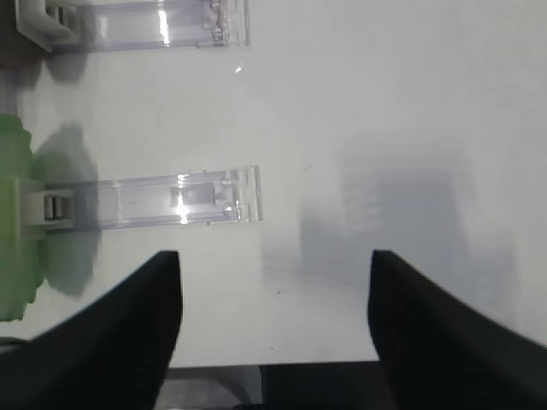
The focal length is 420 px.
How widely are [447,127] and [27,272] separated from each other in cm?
28.8

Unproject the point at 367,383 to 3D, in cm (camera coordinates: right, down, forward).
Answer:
(6.8, 14.2, 31.1)

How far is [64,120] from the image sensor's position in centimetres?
29.7

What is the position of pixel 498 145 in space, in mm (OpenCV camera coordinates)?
(152, -32, 287)

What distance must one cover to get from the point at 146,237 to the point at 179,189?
41 mm

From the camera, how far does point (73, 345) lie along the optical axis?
7.1 centimetres

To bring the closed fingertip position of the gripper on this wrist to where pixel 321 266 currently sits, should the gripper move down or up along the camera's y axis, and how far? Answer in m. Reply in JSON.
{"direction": "down", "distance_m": 0.026}

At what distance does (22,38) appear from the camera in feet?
0.856

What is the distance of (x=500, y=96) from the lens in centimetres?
28.9

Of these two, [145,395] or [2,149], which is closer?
[145,395]

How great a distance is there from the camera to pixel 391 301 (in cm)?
10.2

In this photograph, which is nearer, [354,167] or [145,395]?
[145,395]

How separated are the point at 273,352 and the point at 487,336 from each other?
23.2 cm

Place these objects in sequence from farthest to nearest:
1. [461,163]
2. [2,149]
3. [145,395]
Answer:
1. [461,163]
2. [2,149]
3. [145,395]

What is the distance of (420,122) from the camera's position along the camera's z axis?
29.0 centimetres

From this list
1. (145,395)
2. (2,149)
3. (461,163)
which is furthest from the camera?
(461,163)

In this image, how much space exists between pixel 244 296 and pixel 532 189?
8.21 inches

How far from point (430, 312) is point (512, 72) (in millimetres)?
266

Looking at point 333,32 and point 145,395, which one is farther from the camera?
point 333,32

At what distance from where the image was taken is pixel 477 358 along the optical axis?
66 millimetres

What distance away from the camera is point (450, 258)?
0.935 ft

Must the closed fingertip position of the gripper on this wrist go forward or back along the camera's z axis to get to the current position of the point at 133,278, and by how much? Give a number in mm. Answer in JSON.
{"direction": "back", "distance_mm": 23}

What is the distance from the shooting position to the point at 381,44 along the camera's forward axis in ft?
0.962

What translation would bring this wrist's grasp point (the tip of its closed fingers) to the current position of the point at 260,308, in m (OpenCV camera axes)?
(-0.010, 0.056, 0.165)

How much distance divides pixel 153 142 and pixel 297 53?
0.120 metres

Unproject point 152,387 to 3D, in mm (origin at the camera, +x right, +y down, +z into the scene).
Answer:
(-29, 46, 98)

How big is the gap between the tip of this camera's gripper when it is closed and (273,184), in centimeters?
17.1
